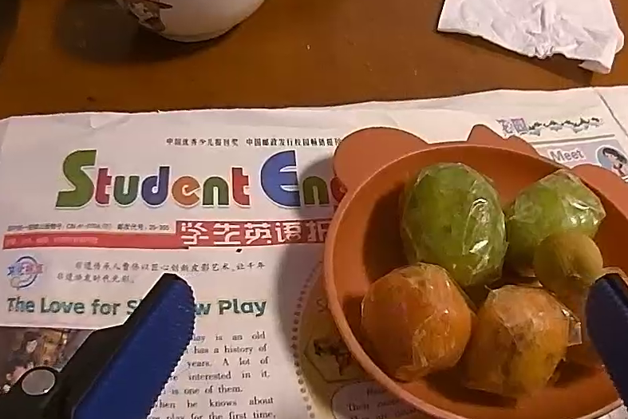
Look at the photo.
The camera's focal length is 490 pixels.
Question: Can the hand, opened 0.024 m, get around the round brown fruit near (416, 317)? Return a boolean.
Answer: false

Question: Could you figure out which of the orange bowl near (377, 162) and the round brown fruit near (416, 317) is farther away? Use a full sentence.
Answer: Of the orange bowl near (377, 162) and the round brown fruit near (416, 317), the one farther from the camera is the orange bowl.

